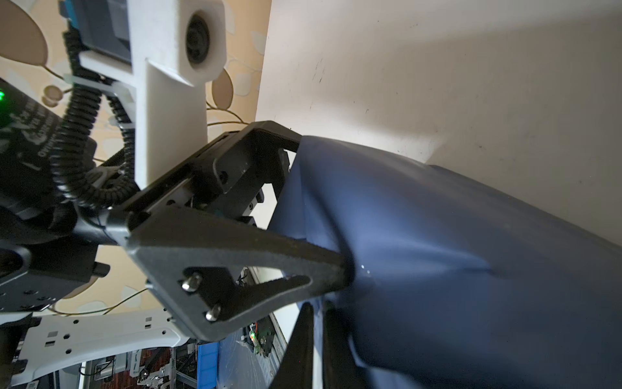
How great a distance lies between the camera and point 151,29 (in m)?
0.079

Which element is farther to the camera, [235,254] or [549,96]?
[549,96]

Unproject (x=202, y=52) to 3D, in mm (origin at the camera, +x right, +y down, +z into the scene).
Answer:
(-50, -56, 94)

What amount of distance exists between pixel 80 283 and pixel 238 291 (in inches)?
5.46

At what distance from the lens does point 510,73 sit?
150mm

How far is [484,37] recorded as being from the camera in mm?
164

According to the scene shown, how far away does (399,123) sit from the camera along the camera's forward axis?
8.75 inches

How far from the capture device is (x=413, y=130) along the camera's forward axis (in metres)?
0.209

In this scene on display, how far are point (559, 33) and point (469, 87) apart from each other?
0.050m

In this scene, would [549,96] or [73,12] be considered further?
[549,96]

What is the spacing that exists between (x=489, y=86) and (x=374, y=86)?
11.9 cm

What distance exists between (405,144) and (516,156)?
8.6cm

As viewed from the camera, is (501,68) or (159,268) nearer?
(159,268)

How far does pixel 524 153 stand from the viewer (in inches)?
5.59

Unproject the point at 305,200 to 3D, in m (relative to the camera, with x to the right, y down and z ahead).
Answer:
(-0.007, 0.005, 0.118)

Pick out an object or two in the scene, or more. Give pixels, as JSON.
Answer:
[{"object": "paper", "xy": [454, 252]}]

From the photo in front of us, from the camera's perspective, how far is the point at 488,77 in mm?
160

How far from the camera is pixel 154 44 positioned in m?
0.081
